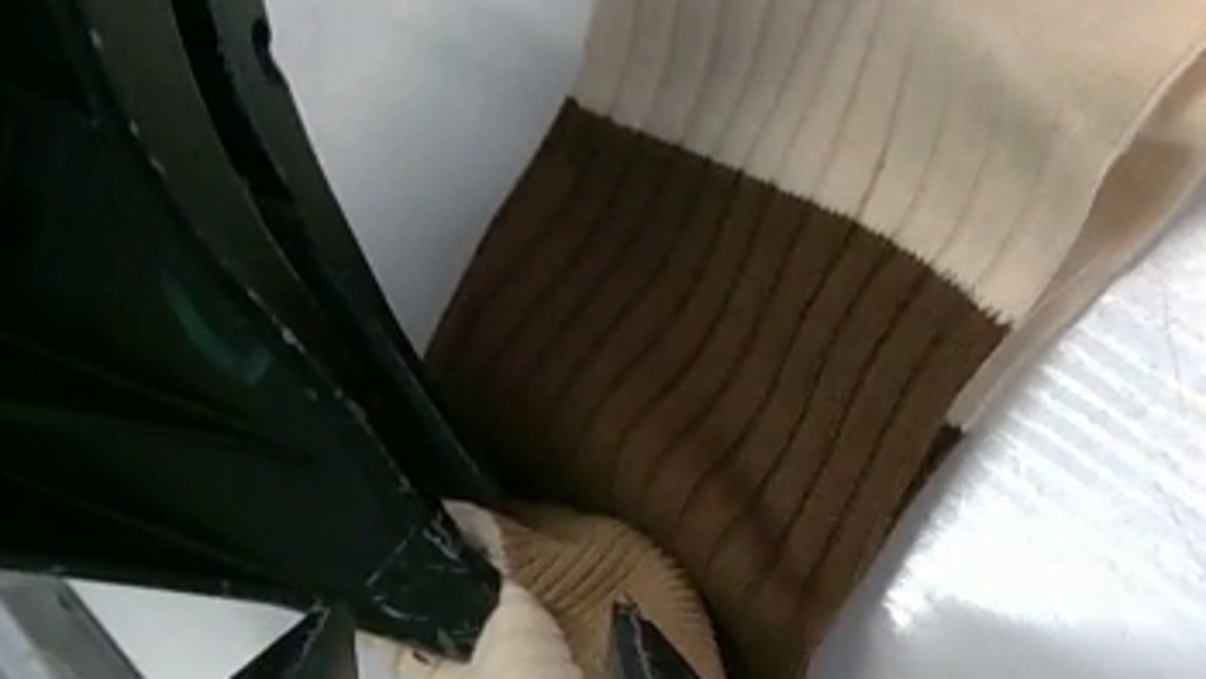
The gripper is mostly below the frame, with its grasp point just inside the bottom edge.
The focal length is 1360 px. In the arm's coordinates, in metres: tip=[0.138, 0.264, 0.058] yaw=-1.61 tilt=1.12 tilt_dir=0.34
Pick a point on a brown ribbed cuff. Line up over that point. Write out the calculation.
Brown ribbed cuff: at (690, 353)
Where the gripper would land: (708, 649)
Offset right in the picture ≈ 0.001 m
Offset up in the picture ≈ 0.041 m
Picture right, in the arm's axes = (cos(yaw), sin(yaw)) = (cos(-1.61), sin(-1.61)) = (-0.039, -0.999)
Picture up, in the arm's axes = (-sin(yaw), cos(yaw)) = (0.999, -0.039)
Move = offset right * picture right + offset up * picture up = 0.001 * (-0.039, -0.999) + 0.041 * (0.999, -0.039) = (0.041, -0.003) m
Goal = tip + move = (0.138, 0.264) + (0.041, -0.003) = (0.179, 0.261) m
Length of the move = sqrt(0.041^2 + (-0.003)^2) = 0.041 m
Lined up already (within 0.02 m)? 0.041 >= 0.02, so no
